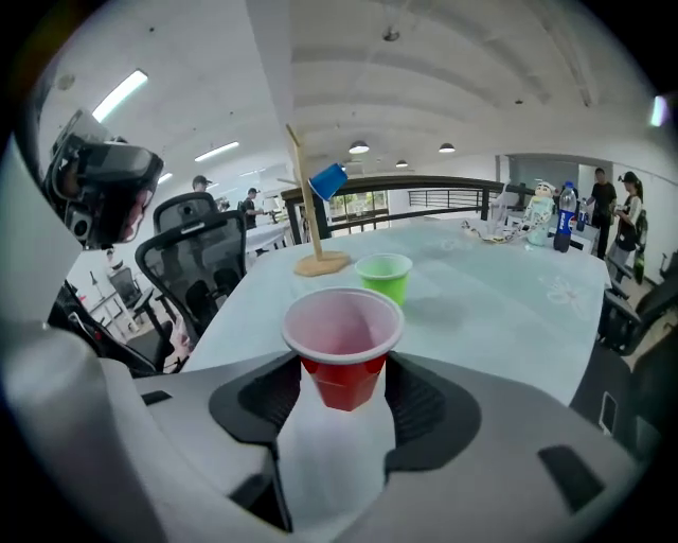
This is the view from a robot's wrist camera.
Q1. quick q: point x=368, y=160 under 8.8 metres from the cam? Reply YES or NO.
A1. YES

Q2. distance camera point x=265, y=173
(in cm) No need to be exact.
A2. 417 centimetres

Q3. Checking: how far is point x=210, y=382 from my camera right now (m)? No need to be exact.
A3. 0.13 metres

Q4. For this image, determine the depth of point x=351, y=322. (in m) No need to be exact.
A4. 0.10 metres

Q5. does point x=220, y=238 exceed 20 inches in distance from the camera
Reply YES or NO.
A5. YES

